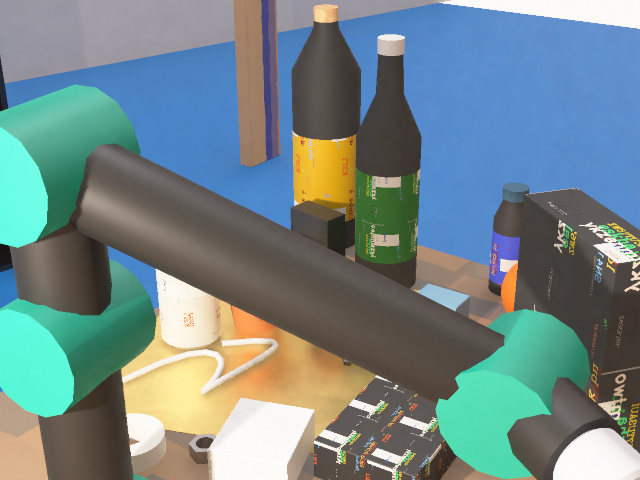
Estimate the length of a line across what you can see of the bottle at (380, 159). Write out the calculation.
True size ≈ 7.3 cm
Opposite edges: (356, 159), (420, 161)
Size in the image = sqrt((420 - 356)^2 + (161 - 159)^2) = 64 px
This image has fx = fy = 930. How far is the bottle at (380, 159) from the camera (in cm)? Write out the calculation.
Depth = focal length * true size / size in the image = 930 * 7.3 / 64 = 106.1 cm
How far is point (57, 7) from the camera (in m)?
4.26
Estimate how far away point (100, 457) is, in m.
0.68
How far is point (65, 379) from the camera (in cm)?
61.4
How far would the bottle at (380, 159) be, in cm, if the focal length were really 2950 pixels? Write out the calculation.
Depth = focal length * true size / size in the image = 2950 * 7.3 / 64 = 336.5 cm
